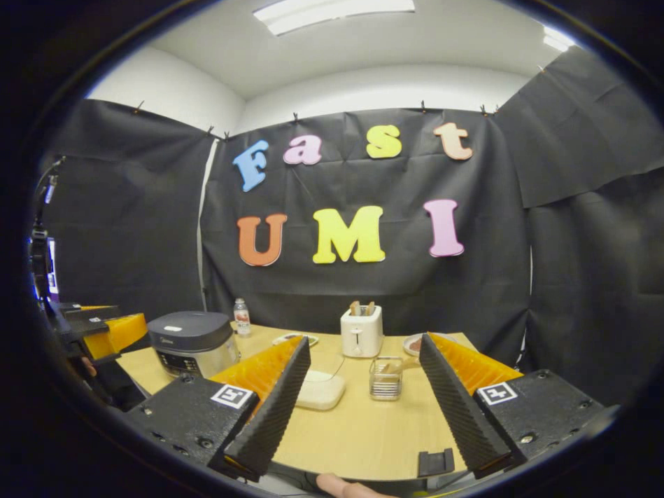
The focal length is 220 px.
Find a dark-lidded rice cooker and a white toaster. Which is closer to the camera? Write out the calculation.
Dark-lidded rice cooker: pixel (191, 349), depth ~ 35.6 cm
White toaster: pixel (361, 330), depth ~ 66.4 cm
Comparison: 35.6 < 66.4
Closer to the camera: dark-lidded rice cooker
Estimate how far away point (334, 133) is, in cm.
116.5
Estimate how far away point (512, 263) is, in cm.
90.3
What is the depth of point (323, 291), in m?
1.04
